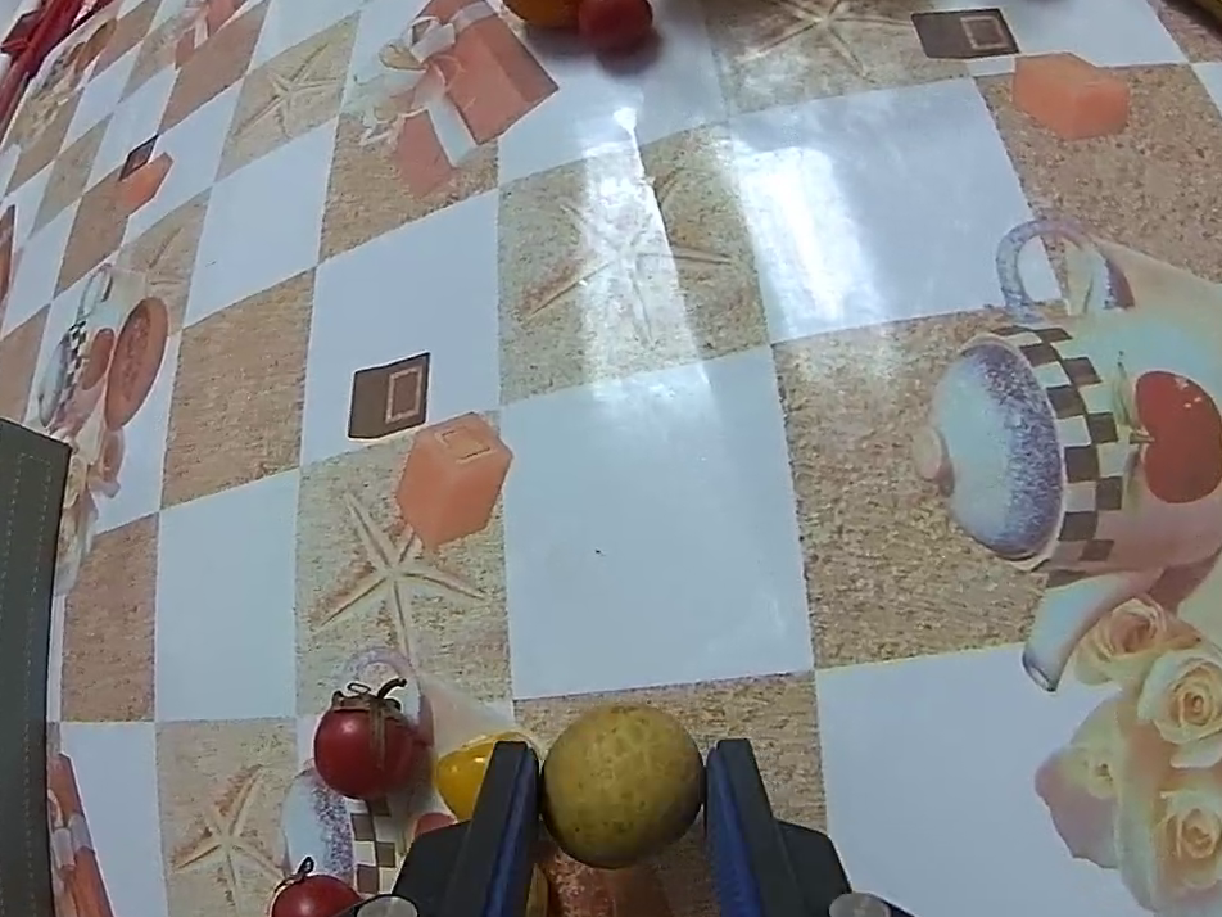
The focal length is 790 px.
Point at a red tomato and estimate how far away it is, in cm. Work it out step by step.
Position in the image: (369, 744)
Edges: (358, 684), (372, 798)
Span in pixels = sqrt((372 - 358)^2 + (798 - 684)^2) = 115 px
Physical span ≈ 2.4 cm
Distance from the camera = focal length * physical span / span in pixels = 790 * 2.4 / 115 = 16.5 cm
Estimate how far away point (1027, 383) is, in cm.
13.5
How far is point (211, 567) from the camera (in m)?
0.21
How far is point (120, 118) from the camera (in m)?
0.31
